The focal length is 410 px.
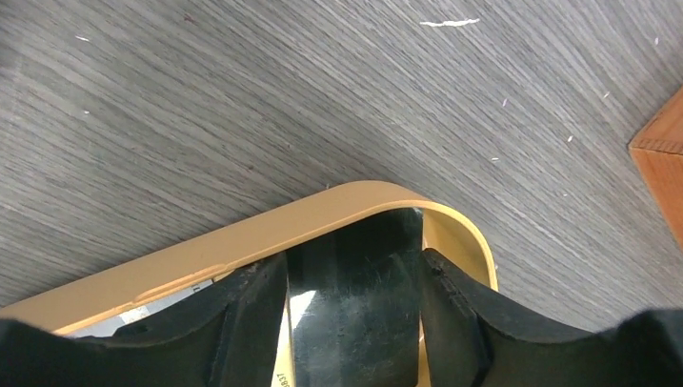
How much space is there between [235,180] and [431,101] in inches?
3.25

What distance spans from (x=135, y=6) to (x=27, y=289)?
0.10 meters

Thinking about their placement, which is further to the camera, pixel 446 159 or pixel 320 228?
pixel 446 159

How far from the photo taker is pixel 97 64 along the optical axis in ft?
0.43

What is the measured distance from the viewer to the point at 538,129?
0.18 meters

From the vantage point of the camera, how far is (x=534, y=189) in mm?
192

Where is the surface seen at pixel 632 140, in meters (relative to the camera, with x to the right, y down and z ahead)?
(0.147, -0.027, 0.202)

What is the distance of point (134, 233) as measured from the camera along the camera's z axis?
0.480 feet

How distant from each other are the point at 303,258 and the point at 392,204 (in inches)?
1.53

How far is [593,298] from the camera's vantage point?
0.730ft

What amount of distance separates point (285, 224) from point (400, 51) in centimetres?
7.9

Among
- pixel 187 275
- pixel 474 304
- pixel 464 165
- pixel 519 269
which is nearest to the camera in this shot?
pixel 474 304

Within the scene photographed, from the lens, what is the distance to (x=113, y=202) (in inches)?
5.59

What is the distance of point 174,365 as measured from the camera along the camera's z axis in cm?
5.7

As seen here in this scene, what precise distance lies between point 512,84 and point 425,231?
74 millimetres

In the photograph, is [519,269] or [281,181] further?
[519,269]

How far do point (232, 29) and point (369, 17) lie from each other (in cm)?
4.9

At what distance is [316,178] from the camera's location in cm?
16.1

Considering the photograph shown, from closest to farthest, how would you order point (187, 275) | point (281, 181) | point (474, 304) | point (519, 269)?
point (474, 304) < point (187, 275) < point (281, 181) < point (519, 269)

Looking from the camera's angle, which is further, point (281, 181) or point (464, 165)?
point (464, 165)

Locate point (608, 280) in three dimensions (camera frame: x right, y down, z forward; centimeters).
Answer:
(15.0, 4.9, 22.2)

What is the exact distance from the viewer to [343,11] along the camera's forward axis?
149mm

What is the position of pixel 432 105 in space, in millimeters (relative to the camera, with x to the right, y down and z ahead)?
(37, -36, 167)
